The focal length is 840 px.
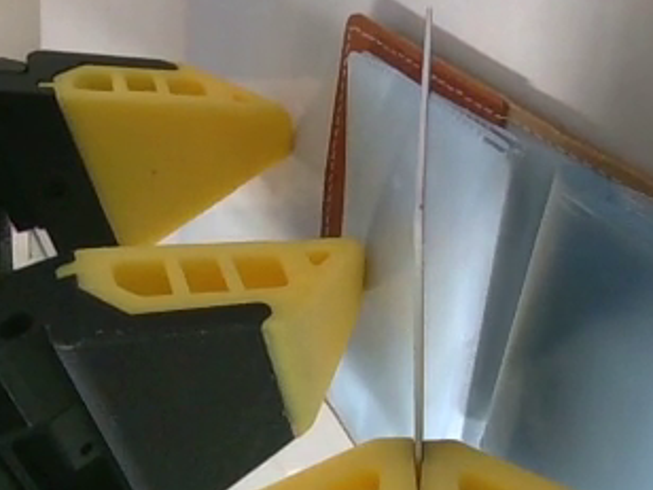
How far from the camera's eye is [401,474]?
0.083 m

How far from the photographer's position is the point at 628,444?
4.95 inches

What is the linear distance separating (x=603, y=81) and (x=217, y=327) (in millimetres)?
80

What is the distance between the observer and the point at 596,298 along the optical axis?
0.423ft

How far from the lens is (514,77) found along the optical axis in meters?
0.149

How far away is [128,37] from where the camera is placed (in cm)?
39.6

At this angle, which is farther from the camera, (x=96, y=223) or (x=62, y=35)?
(x=62, y=35)

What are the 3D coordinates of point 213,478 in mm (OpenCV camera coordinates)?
(-23, 48, 178)

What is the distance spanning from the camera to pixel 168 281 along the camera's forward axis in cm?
16.4

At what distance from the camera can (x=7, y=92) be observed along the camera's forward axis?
0.208 m

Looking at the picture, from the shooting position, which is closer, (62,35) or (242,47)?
(242,47)

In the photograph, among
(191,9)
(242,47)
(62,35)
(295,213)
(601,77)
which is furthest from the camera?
(62,35)

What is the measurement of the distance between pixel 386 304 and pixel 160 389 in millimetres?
54

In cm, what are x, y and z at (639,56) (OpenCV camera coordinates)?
(4.8, -2.9, 12.2)

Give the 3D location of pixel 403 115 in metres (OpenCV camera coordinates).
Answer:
(0.017, -0.028, 0.175)

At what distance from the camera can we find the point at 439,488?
79 mm

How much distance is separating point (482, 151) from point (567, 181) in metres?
0.023

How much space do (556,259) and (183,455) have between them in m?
0.083

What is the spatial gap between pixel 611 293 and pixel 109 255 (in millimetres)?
94

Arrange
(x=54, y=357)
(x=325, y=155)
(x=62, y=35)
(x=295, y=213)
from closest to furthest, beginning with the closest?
(x=54, y=357) → (x=325, y=155) → (x=295, y=213) → (x=62, y=35)

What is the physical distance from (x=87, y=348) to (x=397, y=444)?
74 millimetres

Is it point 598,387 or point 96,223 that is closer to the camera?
point 598,387

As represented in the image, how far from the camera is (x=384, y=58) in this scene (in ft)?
0.597
